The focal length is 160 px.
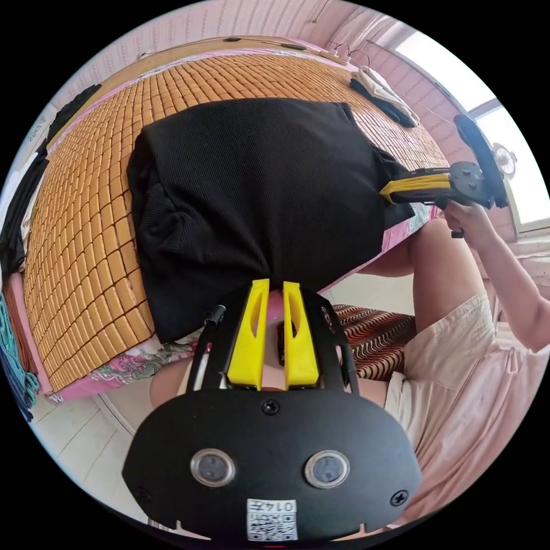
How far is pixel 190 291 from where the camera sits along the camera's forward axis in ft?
0.575

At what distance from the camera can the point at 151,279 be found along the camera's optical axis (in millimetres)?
165

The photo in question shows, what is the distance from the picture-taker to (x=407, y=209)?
0.905 ft

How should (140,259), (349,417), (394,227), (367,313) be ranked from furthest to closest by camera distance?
(367,313), (394,227), (140,259), (349,417)

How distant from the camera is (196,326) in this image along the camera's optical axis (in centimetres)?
17.8

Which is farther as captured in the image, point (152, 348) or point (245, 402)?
point (152, 348)

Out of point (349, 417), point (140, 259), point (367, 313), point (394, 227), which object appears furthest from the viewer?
point (367, 313)

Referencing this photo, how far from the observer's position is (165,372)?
189mm

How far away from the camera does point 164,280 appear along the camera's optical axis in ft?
0.555

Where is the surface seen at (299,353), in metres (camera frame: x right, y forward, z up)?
(0.011, 0.072, -0.035)

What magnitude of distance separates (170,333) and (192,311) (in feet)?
0.144

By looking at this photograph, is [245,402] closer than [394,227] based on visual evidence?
Yes

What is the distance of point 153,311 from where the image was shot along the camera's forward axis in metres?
0.162

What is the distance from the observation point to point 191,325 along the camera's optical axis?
0.178 metres

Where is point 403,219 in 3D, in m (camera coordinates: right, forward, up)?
(0.283, 0.281, 0.137)

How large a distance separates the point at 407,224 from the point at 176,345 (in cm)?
53.8

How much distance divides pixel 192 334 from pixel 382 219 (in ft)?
1.220

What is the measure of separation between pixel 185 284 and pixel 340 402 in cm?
18.9

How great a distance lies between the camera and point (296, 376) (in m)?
0.062

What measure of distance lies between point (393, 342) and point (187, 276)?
474mm

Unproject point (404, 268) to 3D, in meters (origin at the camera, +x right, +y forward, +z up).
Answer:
(0.419, 0.437, 0.038)

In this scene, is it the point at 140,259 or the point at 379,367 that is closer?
the point at 140,259

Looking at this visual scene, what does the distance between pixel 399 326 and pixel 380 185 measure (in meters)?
0.391
